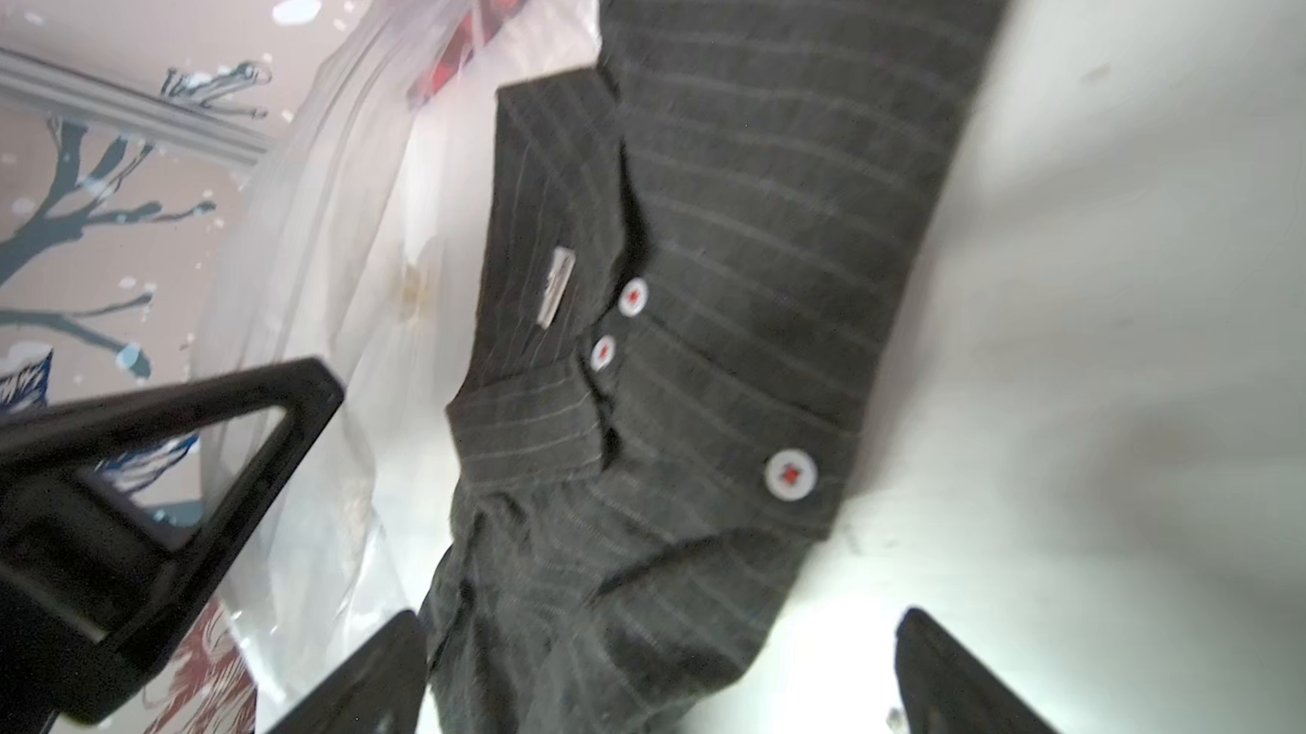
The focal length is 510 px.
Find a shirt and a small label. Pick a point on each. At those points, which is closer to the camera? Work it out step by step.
Shirt: pixel (724, 169), depth ≈ 16.2 cm
Small label: pixel (563, 258), depth ≈ 22.0 cm
Depths: 16.2 < 22.0
Closer: shirt
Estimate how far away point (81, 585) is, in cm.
11.4
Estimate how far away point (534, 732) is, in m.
0.172
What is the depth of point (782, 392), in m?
0.146
